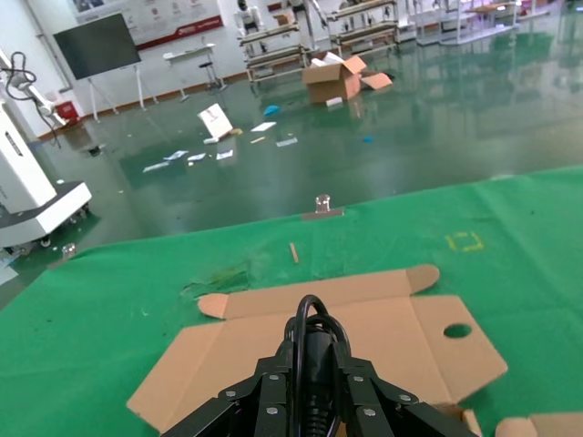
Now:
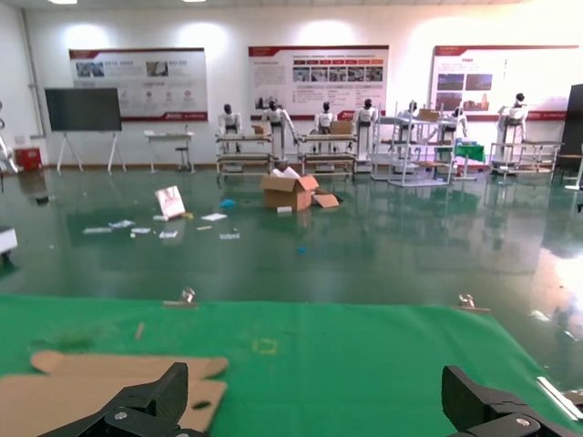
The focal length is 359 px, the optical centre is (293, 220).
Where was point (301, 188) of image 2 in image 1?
[349, 73]
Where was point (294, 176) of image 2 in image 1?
[337, 61]
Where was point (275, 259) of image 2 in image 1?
[342, 155]
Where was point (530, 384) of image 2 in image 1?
out of view
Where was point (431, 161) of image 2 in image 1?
[490, 4]
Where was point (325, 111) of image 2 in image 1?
out of view
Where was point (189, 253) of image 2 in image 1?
[252, 169]
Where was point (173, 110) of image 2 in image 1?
[184, 23]
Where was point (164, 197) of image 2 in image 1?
[208, 117]
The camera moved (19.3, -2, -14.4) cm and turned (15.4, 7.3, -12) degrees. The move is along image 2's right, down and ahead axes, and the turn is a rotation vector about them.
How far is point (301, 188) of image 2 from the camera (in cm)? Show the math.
Same point in image 1: (349, 73)
Lens distortion: small
Corrected for the turn = (349, 73) rotated by (-15.4, -7.3, 12) degrees = (318, 186)
Parallax in x = 318 - 301 = 17 px
Pixels from centre = 318 - 293 = 25 px
Depth = (focal length * move right - pixels from centre * move ahead) / parallax = (359 * 19.3 - 25 * (-14.4)) / 17 = (6928.7 - (-360)) / 17 = 7288.7 / 17 = 428.7 cm
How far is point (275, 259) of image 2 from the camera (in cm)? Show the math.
Same point in image 1: (342, 155)
Lens distortion: small
Corrected for the turn = (342, 155) rotated by (-15.4, -7.3, 12) degrees = (298, 258)
Parallax in x = 298 - 275 = 23 px
Pixels from centre = 298 - 293 = 5 px
Depth = (focal length * move right - pixels from centre * move ahead) / parallax = (359 * 19.3 - 5 * (-14.4)) / 23 = (6928.7 - (-72)) / 23 = 7000.7 / 23 = 304.4 cm
